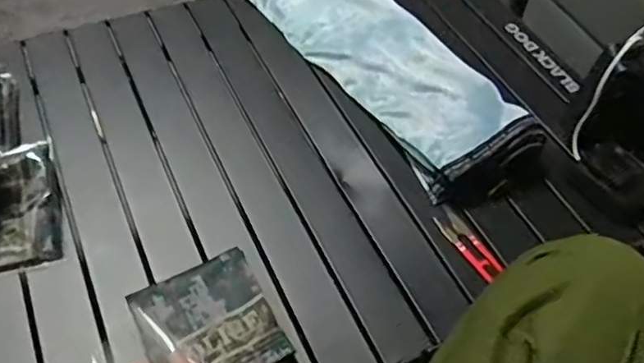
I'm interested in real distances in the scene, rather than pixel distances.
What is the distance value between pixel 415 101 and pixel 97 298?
431mm

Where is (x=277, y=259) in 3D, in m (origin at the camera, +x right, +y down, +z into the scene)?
(-0.048, 0.083, 0.611)

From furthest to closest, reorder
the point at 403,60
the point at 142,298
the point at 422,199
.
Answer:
the point at 403,60
the point at 422,199
the point at 142,298

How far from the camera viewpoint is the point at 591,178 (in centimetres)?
69.2

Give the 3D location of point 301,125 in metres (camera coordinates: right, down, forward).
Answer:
(-0.027, -0.072, 0.729)

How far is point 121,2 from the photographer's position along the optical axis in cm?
162.0

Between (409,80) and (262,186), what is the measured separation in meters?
0.238

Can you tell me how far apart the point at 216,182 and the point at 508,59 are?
47.5 centimetres

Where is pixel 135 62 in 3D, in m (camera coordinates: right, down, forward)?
(-0.253, -0.161, 0.752)

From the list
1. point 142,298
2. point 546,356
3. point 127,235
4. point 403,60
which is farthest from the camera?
point 403,60

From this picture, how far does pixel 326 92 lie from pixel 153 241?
0.990ft

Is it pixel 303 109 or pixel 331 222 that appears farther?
pixel 303 109

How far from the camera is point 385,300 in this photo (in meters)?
0.600

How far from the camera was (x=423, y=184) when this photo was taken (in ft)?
2.241

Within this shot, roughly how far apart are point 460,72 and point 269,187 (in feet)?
0.979

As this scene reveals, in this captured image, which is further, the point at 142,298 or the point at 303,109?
the point at 303,109

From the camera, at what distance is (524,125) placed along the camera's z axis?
0.664 meters

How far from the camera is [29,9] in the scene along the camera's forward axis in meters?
1.487

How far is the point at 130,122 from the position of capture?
0.695 m

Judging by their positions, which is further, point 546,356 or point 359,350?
point 359,350

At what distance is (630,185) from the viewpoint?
2.272 feet

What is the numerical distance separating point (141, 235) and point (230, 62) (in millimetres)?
284

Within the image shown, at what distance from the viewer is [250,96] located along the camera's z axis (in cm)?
74.2
